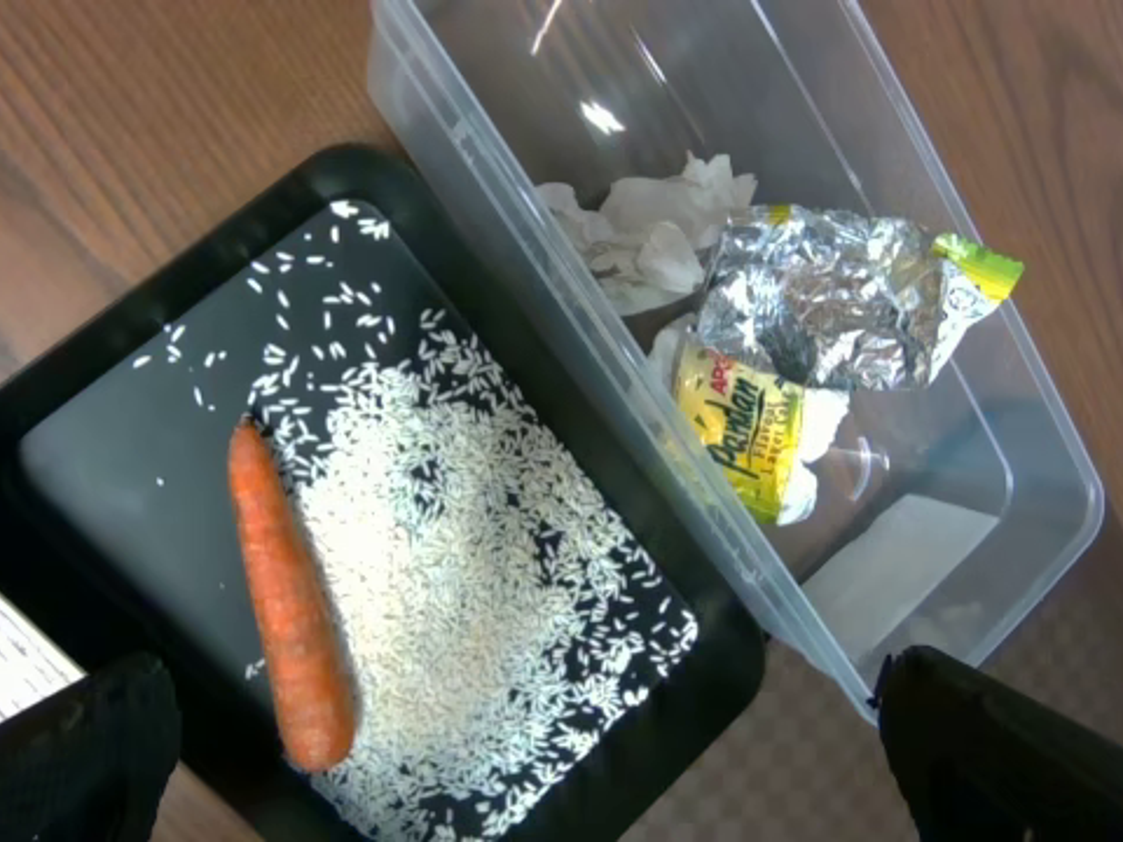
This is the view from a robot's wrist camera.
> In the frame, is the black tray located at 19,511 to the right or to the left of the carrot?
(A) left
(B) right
A
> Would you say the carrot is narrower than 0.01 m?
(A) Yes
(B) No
B
